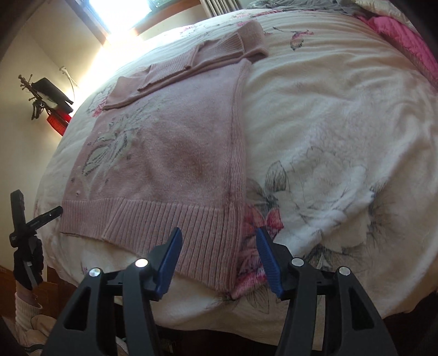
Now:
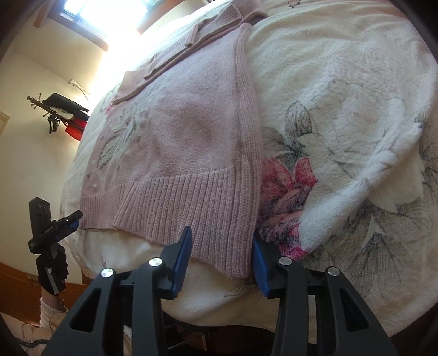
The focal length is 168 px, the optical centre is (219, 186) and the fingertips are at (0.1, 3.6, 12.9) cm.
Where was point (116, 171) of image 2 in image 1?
[103, 183]
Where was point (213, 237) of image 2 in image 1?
[201, 260]
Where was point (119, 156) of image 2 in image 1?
[108, 169]
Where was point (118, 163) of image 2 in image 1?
[106, 176]
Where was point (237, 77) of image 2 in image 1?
[232, 128]
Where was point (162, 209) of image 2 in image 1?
[153, 231]
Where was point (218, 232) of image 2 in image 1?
[207, 257]
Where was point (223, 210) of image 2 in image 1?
[213, 241]
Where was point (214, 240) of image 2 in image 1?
[203, 262]
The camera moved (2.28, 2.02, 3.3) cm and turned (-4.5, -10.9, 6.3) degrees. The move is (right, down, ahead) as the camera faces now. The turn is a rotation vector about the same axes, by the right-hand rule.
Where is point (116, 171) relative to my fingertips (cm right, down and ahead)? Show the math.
Match in image 1: (103, 183)
Lens distortion: too large to triangulate
Depth ≈ 26.6 cm
Right of the camera ≈ -18.8 cm
Down from the camera ≈ -2.7 cm
Offset = (right, down, depth) - fingertips = (-18.8, -2.7, 26.6) - (0.1, 3.6, 12.9) = (-18.9, -6.3, 13.7) cm
Between the fingers? no
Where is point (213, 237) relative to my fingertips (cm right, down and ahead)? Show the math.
Match in image 1: (201, 260)
Lens distortion: small
Corrected for the turn = (201, 260) rotated by (4.5, 10.9, -6.3) degrees = (240, 245)
Disparity in x = 240 - 213 = 27 px
Pixels from centre = 240 - 219 = 21 px
Depth = (focal length × move right - pixels from centre × move ahead) / disparity = (168 × 2.28 - 21 × 3.3) / 27 = (383.04 - 69.3) / 27 = 313.74 / 27 = 11.6 cm
Right of the camera = (x - centre x) × depth / focal length = (213 - 219) × 11.6 / 168 = -0.4 cm
Down from the camera = (y - centre y) × depth / focal length = (237 - 186) × 11.6 / 168 = 3.5 cm
Offset = (right, down, depth) - fingertips = (-0.4, 3.5, 11.6) - (0.1, 3.6, 12.9) = (-0.5, -0.1, -1.3) cm
Between the fingers? yes
